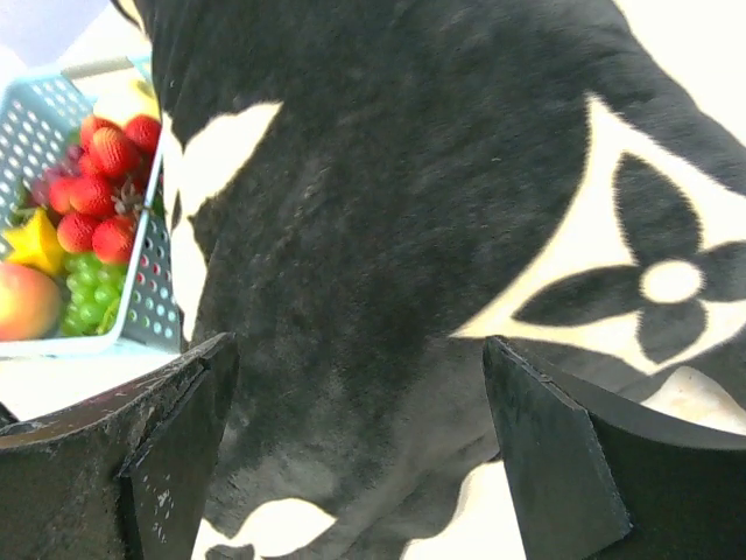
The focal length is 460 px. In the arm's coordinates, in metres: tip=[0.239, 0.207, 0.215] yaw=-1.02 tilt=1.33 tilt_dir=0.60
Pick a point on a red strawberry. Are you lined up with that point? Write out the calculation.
Red strawberry: pixel (76, 228)
Spot straight below the gripper: (392, 387)
Error right in the image ≈ -0.277 m
Error up in the image ≈ 0.162 m
Image right, in the arm's axes = (cos(yaw), sin(yaw)) = (cos(-1.02), sin(-1.02)) = (0.523, -0.852)
Image up, in the arm's axes = (-sin(yaw), cos(yaw)) = (0.852, 0.523)
Move = error right × image right + error up × image up = -0.277 × (0.523, -0.852) + 0.162 × (0.852, 0.523) = (-0.007, 0.321) m
New position = tip + move = (0.239, 0.207) + (-0.007, 0.321) = (0.232, 0.528) m
Length of the move = √((-0.007)² + 0.321²) = 0.321 m
Lined up (within 0.02 m)? 0.321 ≥ 0.02, so no
